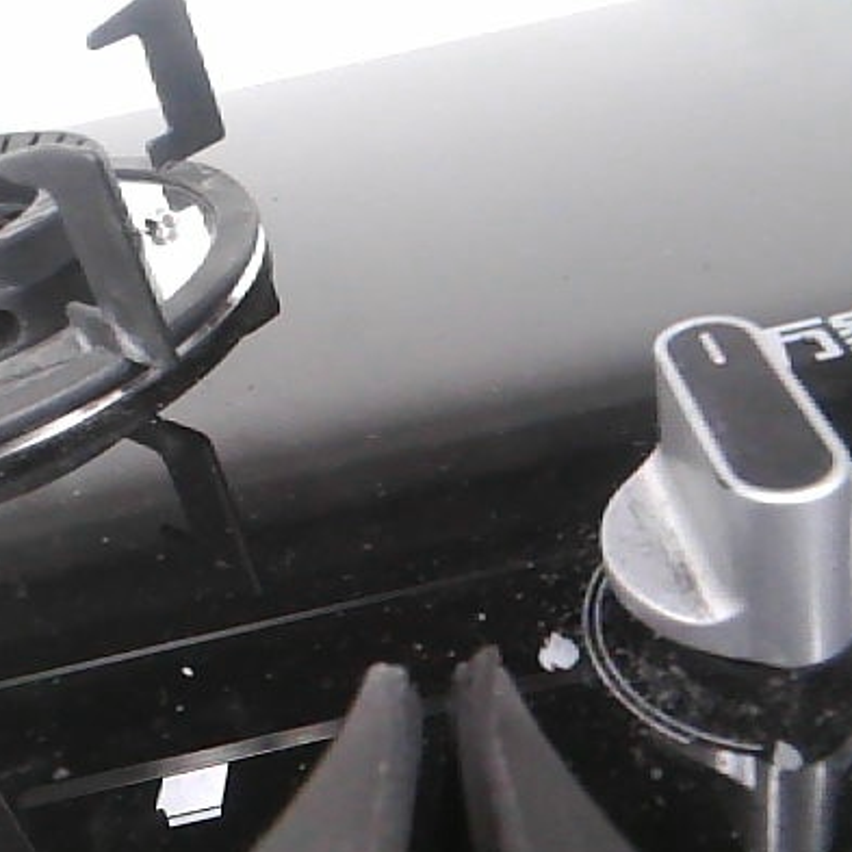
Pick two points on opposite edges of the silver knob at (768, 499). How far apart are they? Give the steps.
Actual size ≈ 3.8 cm
Opposite edges: (722, 653), (802, 388)
Apparent size = √((802 - 722)² + (653 - 388)²) = 277 px
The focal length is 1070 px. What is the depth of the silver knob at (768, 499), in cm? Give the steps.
Distance = focal length × actual size / apparent size = 1070 × 3.8 / 277 = 14.7 cm
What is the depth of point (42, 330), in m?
0.279
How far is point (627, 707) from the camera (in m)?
0.152
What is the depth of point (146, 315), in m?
0.242
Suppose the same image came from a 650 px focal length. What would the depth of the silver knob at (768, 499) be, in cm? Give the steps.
Distance = focal length × actual size / apparent size = 650 × 3.8 / 277 = 8.9 cm
